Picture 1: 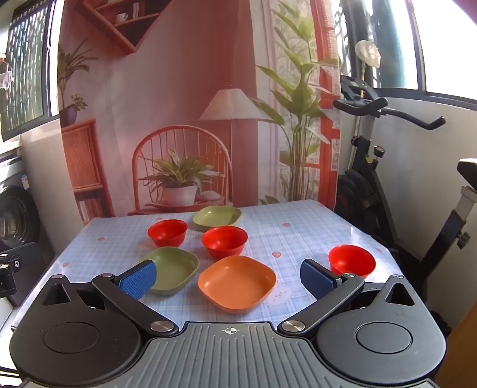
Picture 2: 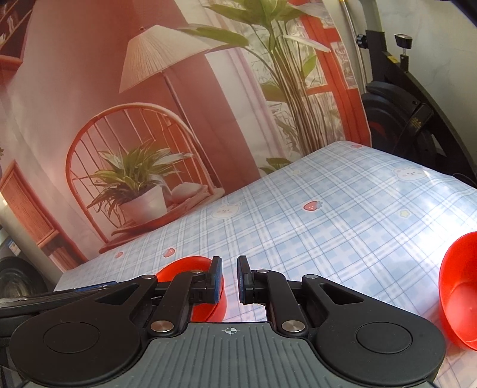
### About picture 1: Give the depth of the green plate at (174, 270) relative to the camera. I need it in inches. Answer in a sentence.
It's roughly 20.3 inches from the lens.

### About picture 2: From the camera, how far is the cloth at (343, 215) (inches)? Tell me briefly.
Roughly 11.3 inches.

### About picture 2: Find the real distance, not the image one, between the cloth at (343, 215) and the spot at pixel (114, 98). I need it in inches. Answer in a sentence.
That's roughly 21.7 inches.

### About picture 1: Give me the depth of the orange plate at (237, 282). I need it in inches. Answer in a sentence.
I'd estimate 18.6 inches.

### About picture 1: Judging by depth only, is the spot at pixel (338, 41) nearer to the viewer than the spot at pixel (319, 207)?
no

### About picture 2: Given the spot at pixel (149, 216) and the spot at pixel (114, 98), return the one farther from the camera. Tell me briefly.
Looks like the spot at pixel (149, 216).

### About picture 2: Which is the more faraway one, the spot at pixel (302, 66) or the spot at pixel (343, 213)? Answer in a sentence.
The spot at pixel (302, 66), it's more distant.

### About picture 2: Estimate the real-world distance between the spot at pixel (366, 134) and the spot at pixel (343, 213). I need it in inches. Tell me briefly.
About 18.0 inches apart.

